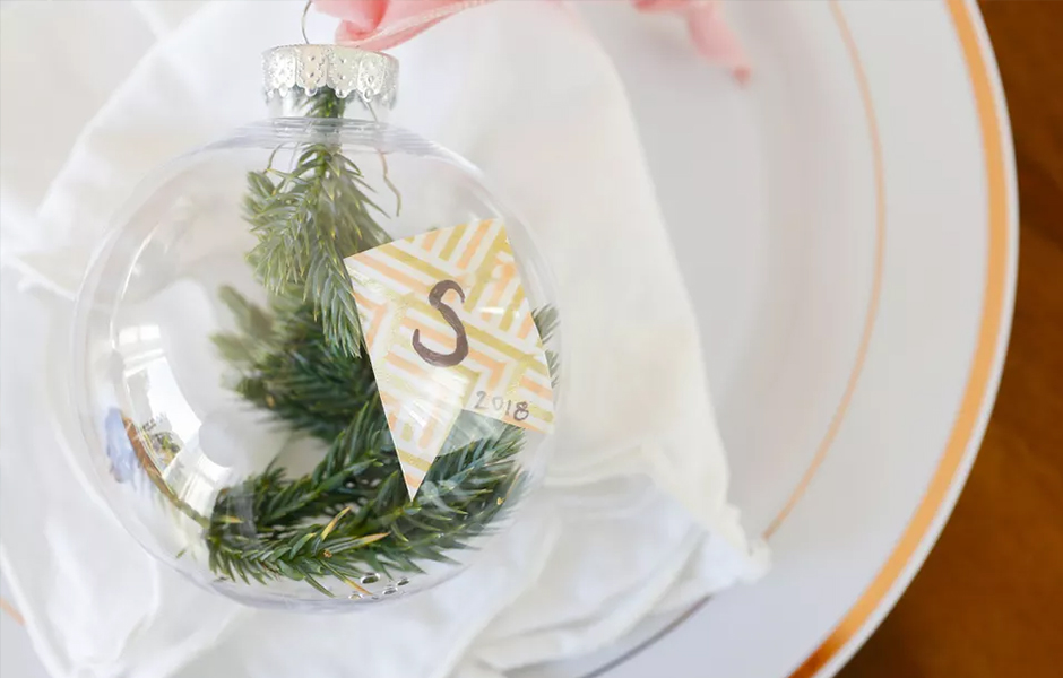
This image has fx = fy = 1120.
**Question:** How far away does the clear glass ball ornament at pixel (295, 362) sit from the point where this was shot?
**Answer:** 20.2 centimeters

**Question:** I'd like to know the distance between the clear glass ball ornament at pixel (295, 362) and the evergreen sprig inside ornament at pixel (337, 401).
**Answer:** 1.0 centimeters

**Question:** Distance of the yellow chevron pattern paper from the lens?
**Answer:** 18.2 centimeters

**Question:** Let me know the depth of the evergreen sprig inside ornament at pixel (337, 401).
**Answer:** 20.4 centimeters

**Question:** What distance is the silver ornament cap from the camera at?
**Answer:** 18.1 centimeters

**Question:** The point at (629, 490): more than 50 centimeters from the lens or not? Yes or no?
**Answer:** no

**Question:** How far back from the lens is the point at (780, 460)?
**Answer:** 22.6 centimeters

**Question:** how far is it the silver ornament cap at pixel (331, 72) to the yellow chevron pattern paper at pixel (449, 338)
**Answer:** 4.7 centimeters

